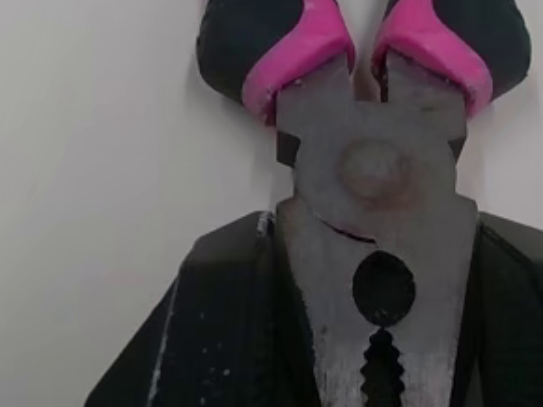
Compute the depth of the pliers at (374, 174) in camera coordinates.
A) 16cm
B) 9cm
B
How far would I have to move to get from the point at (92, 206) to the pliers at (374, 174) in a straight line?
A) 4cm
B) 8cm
A
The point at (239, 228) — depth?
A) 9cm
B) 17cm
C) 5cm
A
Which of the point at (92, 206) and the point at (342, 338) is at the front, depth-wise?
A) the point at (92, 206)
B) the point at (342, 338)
B
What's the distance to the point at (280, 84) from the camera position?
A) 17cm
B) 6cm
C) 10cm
C
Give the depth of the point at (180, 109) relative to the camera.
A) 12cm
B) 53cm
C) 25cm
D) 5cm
A
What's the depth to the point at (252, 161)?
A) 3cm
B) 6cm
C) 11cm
C
